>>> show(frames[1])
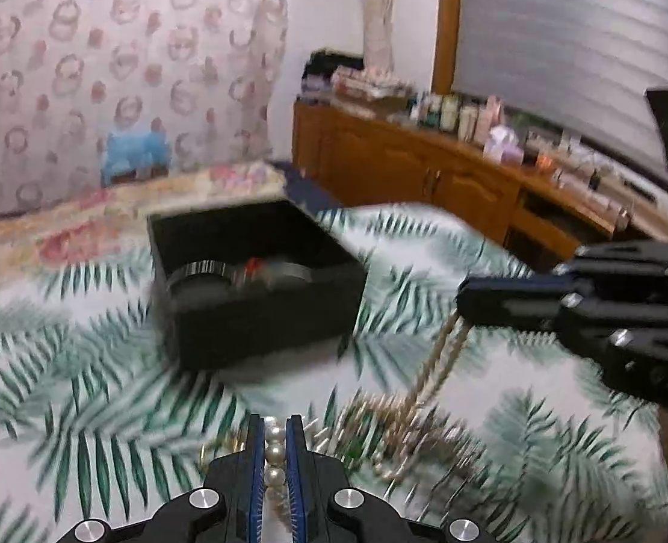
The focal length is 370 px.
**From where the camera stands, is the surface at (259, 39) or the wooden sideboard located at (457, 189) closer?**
the wooden sideboard located at (457, 189)

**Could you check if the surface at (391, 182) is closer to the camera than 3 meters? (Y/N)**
Y

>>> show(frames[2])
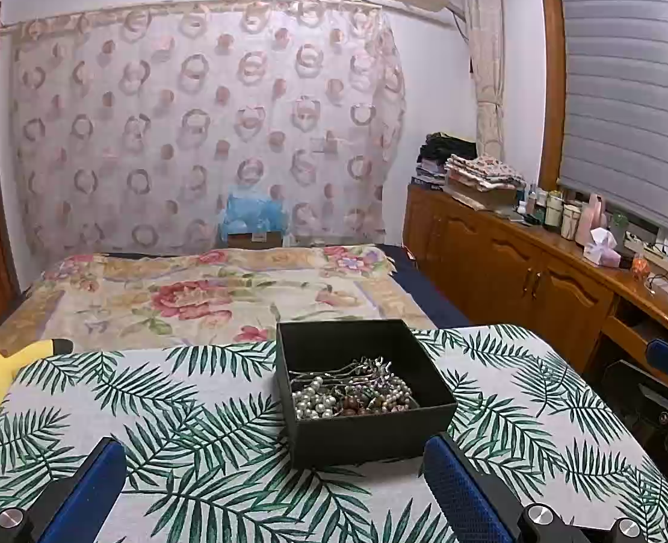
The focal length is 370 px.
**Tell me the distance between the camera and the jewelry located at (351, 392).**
0.31 meters

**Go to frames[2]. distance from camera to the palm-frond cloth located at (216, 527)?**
0.19 meters

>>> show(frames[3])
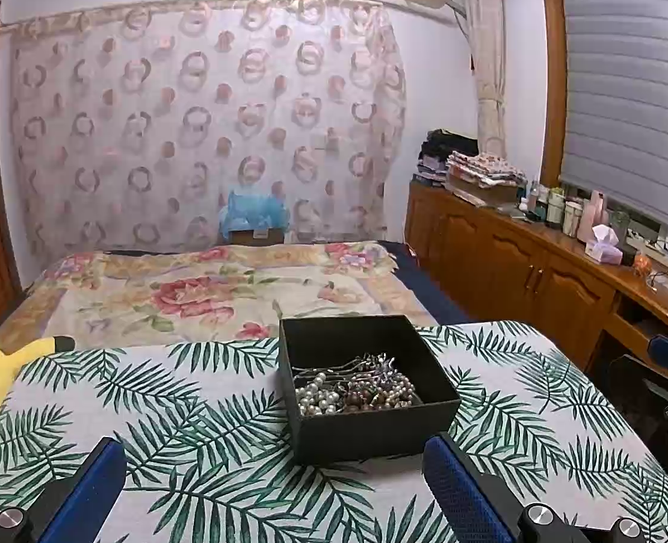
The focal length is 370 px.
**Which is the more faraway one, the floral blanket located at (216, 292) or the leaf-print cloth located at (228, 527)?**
the floral blanket

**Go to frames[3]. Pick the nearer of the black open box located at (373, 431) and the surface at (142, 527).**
the surface at (142, 527)

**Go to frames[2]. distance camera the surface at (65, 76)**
1.45 meters

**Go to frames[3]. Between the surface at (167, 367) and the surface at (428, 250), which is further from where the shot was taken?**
the surface at (428, 250)

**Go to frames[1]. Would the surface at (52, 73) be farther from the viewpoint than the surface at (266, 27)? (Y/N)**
N

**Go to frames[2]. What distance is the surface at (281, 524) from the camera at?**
0.21 meters

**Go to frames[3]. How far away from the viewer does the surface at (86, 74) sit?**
1.49 meters

